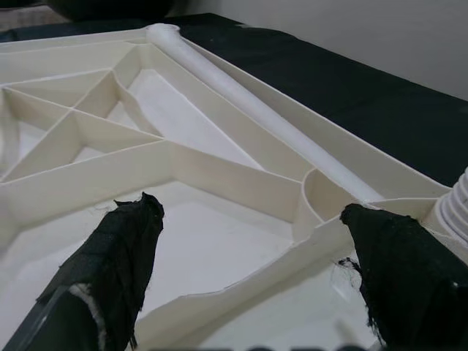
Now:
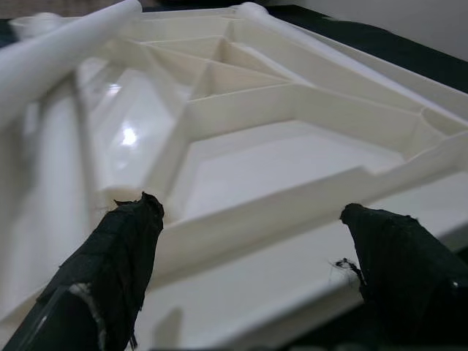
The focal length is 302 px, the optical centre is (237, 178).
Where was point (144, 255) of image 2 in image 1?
on the gripper
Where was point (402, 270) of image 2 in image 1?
on the gripper
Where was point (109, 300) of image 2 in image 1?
on the gripper
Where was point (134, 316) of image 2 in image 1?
on the gripper
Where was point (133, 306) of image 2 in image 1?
on the gripper
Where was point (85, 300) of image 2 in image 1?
on the gripper
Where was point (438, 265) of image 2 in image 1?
on the gripper
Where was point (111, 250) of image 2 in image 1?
on the gripper
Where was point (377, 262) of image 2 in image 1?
on the gripper
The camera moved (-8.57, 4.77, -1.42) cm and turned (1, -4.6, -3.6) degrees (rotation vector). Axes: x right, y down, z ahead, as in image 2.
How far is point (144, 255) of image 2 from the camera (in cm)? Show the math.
Match in image 1: it moves with the camera, so can't triangulate
Depth ≈ 8.6 cm
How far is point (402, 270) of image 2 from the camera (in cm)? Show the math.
Match in image 1: it moves with the camera, so can't triangulate
Depth ≈ 7.2 cm
